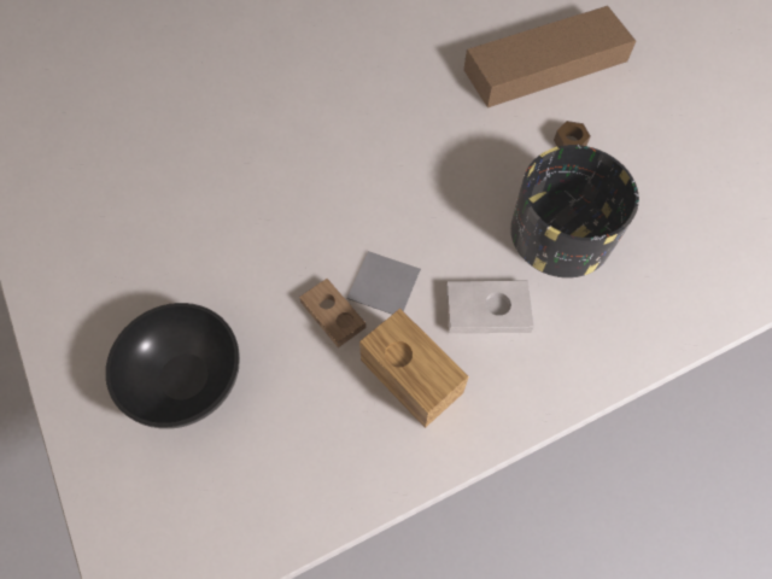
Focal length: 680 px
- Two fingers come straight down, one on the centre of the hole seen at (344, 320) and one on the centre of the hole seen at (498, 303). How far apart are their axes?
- 177mm
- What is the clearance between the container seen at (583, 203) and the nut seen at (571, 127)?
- 59mm
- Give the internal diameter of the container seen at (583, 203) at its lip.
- 122mm
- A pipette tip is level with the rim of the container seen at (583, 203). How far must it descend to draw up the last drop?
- 83mm
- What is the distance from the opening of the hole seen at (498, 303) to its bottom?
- 12mm
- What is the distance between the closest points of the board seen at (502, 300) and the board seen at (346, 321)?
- 95mm
